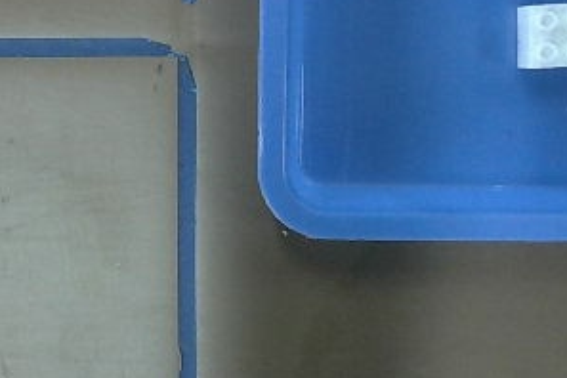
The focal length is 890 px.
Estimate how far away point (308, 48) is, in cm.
47.1
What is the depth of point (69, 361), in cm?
50.3
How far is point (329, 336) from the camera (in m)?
0.500
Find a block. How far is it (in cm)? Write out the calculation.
Location: (558, 29)
Edge pixels: (554, 4), (554, 67)
Size in the image = 67 - 4 = 63 px
Actual size: about 3.2 cm
Depth = focal length * actual size / size in the image = 890 * 3.2 / 63 = 45.2 cm
